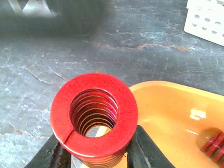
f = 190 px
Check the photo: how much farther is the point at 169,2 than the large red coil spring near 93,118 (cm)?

26.1 cm farther.

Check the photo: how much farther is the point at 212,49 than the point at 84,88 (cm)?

21.2 cm farther.

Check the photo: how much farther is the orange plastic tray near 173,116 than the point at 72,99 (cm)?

14.4 cm farther.

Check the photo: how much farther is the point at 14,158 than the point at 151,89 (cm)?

3.1 cm farther.

